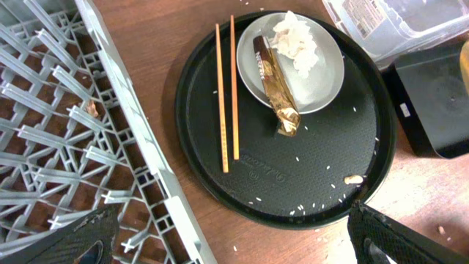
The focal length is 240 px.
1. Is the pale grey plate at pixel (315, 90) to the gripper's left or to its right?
right
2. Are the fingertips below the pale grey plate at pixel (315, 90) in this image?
yes
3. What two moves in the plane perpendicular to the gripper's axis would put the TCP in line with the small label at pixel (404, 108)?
284 mm to the right / 66 mm down
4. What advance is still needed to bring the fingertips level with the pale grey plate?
326 mm
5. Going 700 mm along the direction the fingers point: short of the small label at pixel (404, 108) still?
no
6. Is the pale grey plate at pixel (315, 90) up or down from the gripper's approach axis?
down
